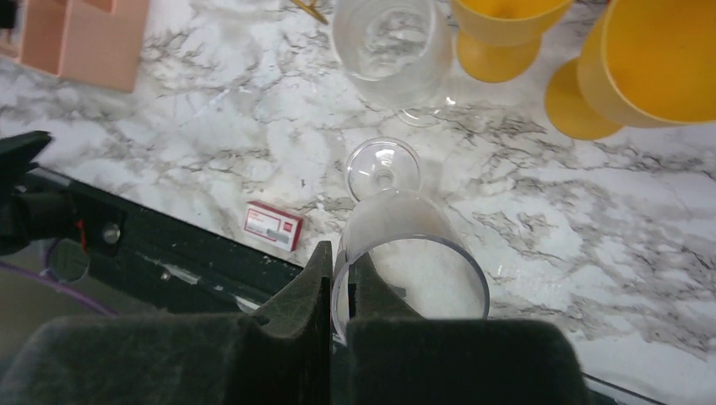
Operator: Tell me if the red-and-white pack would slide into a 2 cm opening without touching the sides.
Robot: nope
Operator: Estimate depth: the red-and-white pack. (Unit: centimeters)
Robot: 41.0 cm
